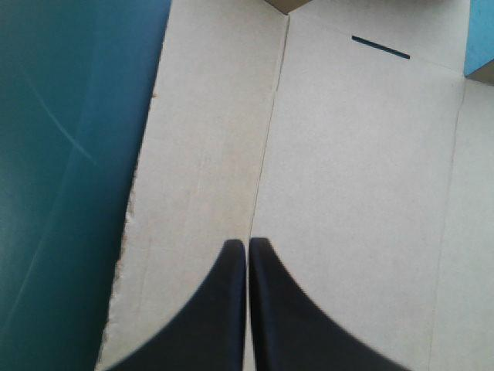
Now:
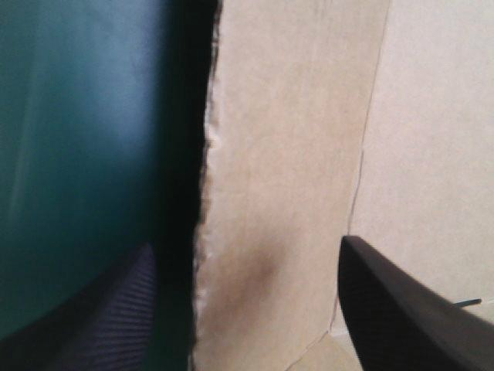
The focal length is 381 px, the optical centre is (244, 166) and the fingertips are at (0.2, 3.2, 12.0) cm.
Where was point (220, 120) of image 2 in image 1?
[134, 210]
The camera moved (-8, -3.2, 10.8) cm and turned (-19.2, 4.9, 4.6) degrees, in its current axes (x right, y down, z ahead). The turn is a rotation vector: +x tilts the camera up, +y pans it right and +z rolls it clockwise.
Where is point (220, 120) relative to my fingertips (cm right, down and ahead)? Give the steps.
In image 1: (134, 210)
Lens distortion: small
Corrected for the turn = (134, 210) rotated by (19.2, -4.9, -4.6) degrees = (94, 91)
Disparity in x = 94 - 220 = -126 px
Pixels from centre = 94 - 244 = -150 px
Depth = (focal length · move right - pixels from centre · move ahead) / disparity = (381 · (-8) - (-150) · 10.8) / (-126) = (-3048 - (-1620)) / (-126) = -1428 / (-126) = 11.3 cm
Right of the camera = (x - centre x) · depth / focal length = (220 - 244) · 11.3 / 381 = -0.7 cm
Down from the camera = (y - centre y) · depth / focal length = (120 - 166) · 11.3 / 381 = -1.4 cm
From the fingertips = (right, down, depth) - fingertips = (-0.7, -1.4, 11.3) - (0.2, 3.2, 12.0) = (-0.9, -4.6, -0.7) cm
Would closing now pinch that exact spot? no
